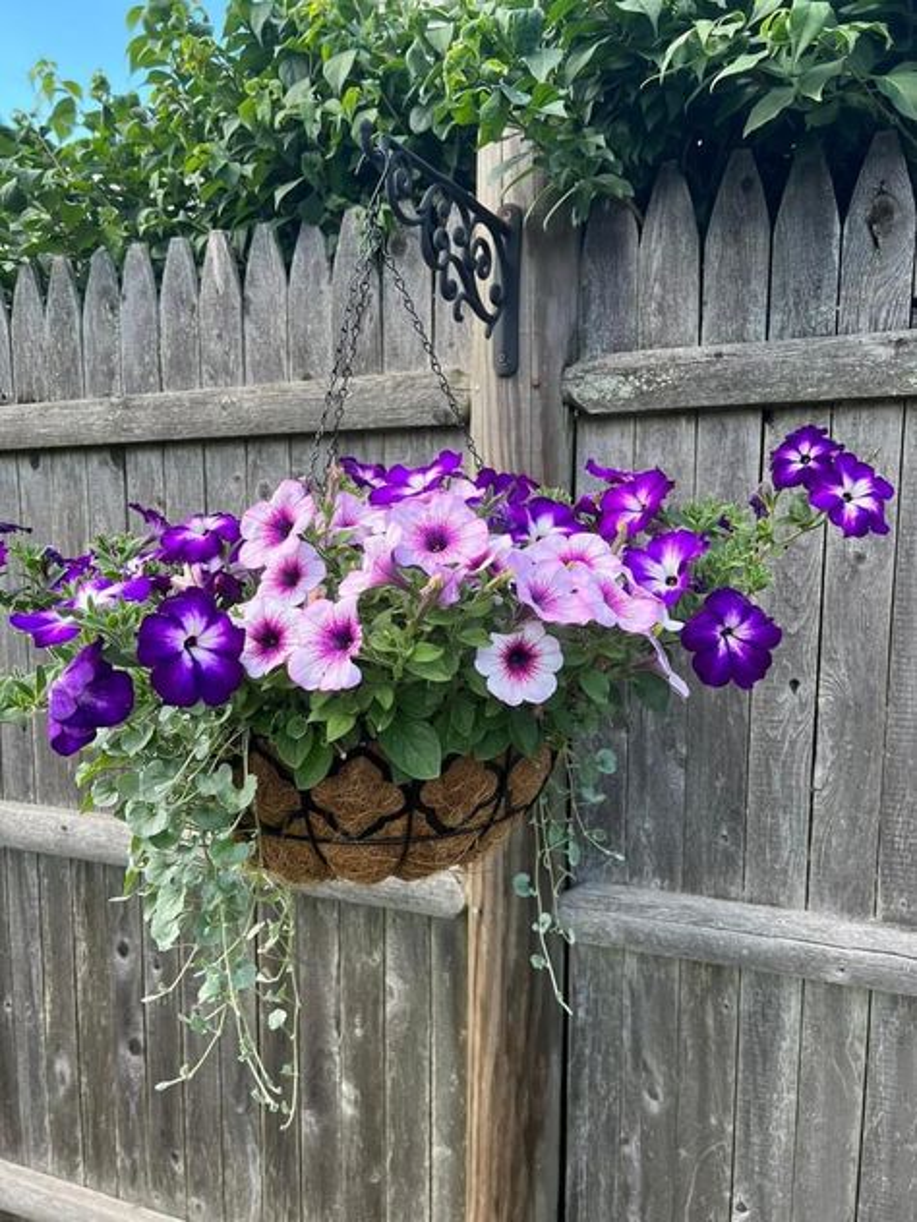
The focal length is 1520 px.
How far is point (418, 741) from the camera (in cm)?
126.9
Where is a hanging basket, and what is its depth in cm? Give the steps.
Location: (389, 814)
Opposite edges: (258, 830), (536, 799)
Size in the image = √((536 − 258)² + (830 − 799)²) = 280 px
True size ≈ 24.6 cm
Distance from the camera = focal length × true size ÷ size in the image = 1520 × 24.6 ÷ 280 = 133.5 cm
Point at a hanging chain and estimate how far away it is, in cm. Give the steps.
Location: (349, 345)
Opposite edges: (322, 488), (380, 182)
Size in the image = √((380 − 322)² + (488 − 182)²) = 311 px
True size ≈ 34.7 cm
Distance from the camera = focal length × true size ÷ size in the image = 1520 × 34.7 ÷ 311 = 169.6 cm
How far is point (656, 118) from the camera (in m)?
1.617
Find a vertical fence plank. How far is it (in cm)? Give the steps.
Location: (105, 878)
Opposite edges: (97, 252), (128, 1195)
Size in the image = √((128 − 97)² + (1195 − 252)²) = 944 px
True size ≈ 127.9 cm
Distance from the camera = focal length × true size ÷ size in the image = 1520 × 127.9 ÷ 944 = 205.9 cm
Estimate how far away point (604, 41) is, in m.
1.570
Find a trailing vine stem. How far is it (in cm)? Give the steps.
Location: (562, 851)
Opposite edges: (556, 1000), (581, 745)
Size in the image = √((581 − 556)² + (1000 − 745)²) = 256 px
True size ≈ 28.9 cm
Distance from the camera = focal length × true size ÷ size in the image = 1520 × 28.9 ÷ 256 = 171.6 cm
